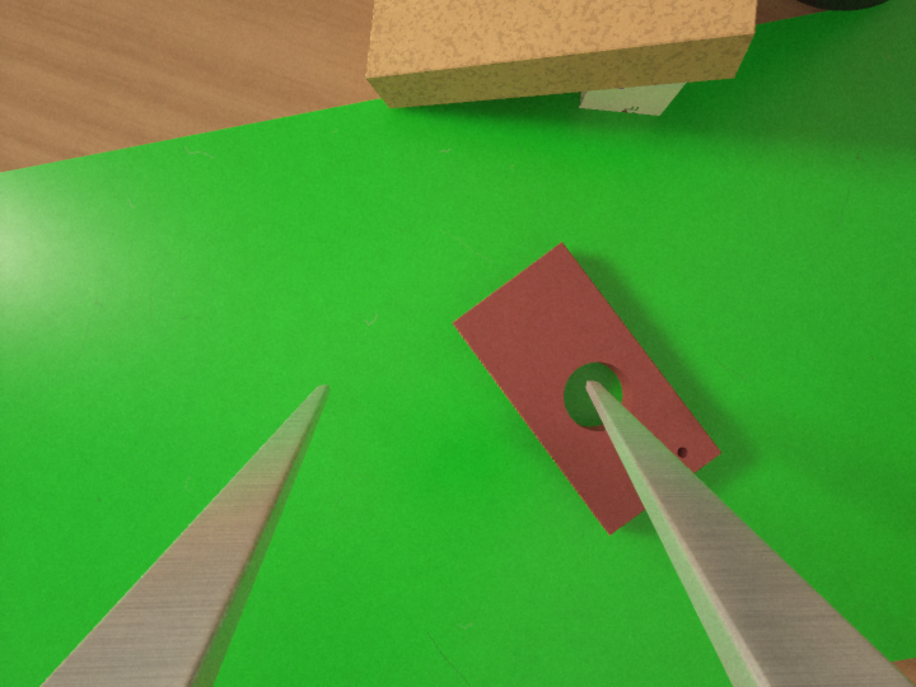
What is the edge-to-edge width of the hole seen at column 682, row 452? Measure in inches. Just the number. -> 0.2
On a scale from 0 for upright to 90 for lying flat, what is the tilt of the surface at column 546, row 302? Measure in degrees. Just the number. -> 90
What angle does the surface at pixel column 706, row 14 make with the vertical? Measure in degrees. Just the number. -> 73
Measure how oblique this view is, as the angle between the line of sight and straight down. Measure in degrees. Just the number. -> 2
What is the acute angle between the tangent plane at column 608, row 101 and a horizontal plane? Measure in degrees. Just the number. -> 90
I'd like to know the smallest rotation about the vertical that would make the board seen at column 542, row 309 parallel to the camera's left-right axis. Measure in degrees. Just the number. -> 54
